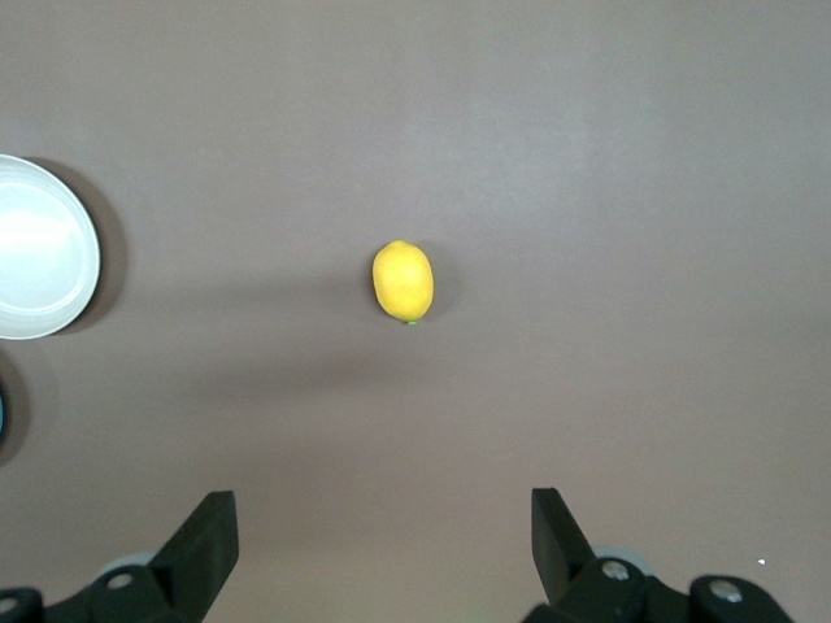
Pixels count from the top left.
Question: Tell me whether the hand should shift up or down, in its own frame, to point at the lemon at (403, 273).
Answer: It's up in the gripper's frame.

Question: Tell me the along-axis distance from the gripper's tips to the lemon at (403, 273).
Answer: Looks like 0.349 metres.

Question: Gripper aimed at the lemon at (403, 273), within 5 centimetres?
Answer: Nope.

